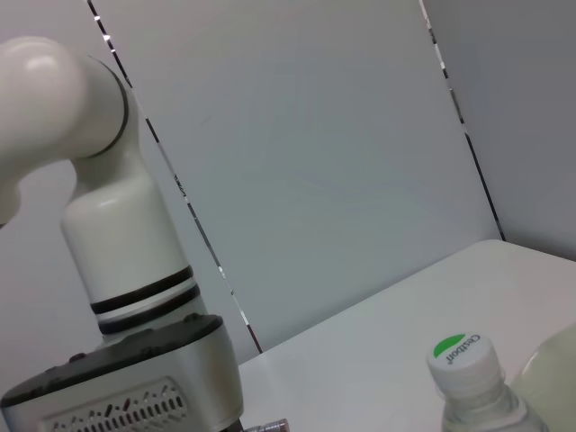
**If I drew a straight line from pixel (425, 243) to pixel (45, 204), how long would it be? Report lengths in mm. Tell me briefly.**
Roughly 528 mm.

**From the camera, how far is pixel (202, 202)? Report lengths in mm. Tell me briefly.**
Estimated at 744 mm.

**Farther one, pixel (425, 243) or pixel (468, 340)? Answer in a sentence.**
It's pixel (425, 243).

